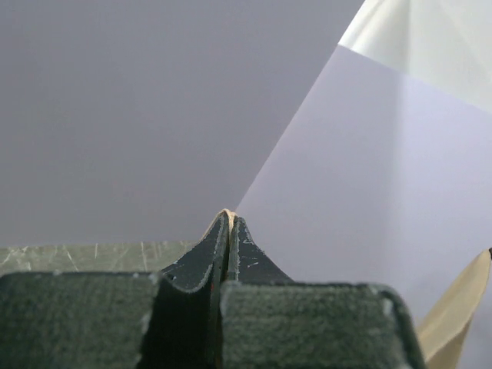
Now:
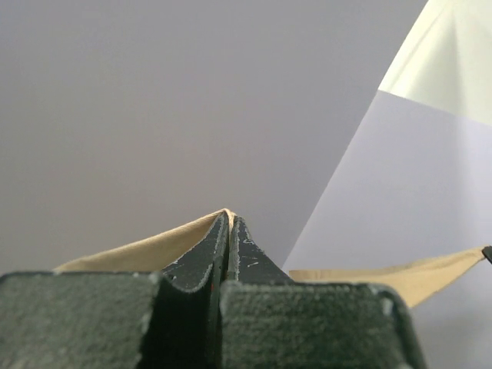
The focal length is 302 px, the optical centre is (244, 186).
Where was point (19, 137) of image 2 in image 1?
out of view
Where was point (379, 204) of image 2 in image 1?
[329, 150]
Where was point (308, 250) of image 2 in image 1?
[264, 191]
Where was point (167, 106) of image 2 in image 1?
[141, 25]
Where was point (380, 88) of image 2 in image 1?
[341, 43]
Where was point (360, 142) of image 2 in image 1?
[319, 93]
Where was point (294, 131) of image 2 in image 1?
[259, 72]
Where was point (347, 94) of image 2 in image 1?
[311, 44]
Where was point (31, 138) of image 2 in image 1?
out of view
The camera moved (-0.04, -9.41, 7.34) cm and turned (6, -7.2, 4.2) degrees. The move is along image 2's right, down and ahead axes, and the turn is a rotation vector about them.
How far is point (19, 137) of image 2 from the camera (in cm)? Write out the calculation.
Match in image 1: out of view, so can't triangulate
Estimated depth ≈ 49.8 cm
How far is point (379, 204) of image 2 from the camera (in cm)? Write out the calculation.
Match in image 1: (329, 150)
Lens distortion: small
Without the rotation = (329, 150) rotated by (-6, 7.2, -4.2) degrees = (369, 173)
Parallax in y = 173 - 204 = -31 px
Pixels from centre = 173 - 186 = -13 px
Depth = (focal length · move down - pixels from centre · move ahead) / parallax = (302 · (-9.41) - (-13) · 7.34) / (-31) = (-2841.82 - (-95.42)) / (-31) = -2746.4 / (-31) = 88.6 cm
